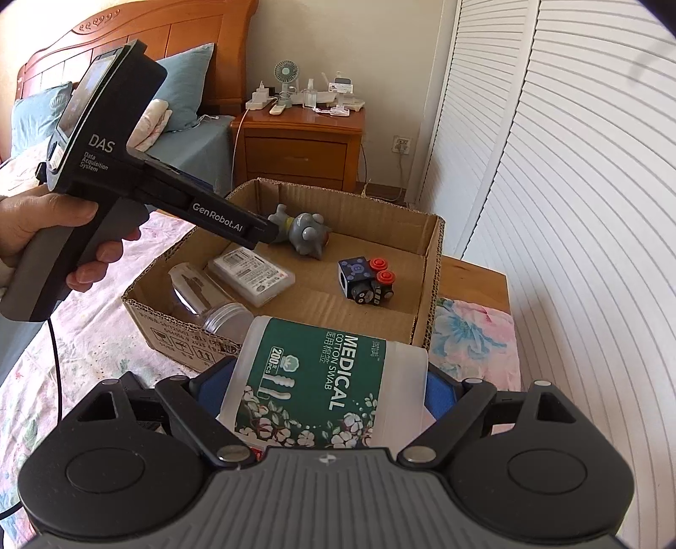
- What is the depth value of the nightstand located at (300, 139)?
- 101.2cm.
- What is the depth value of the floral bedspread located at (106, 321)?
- 30.3cm.
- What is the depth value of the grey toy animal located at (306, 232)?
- 35.4cm.
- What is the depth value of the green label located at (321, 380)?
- 11.4cm.
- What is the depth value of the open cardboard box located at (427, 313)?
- 25.1cm.
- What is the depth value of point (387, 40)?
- 100.3cm.
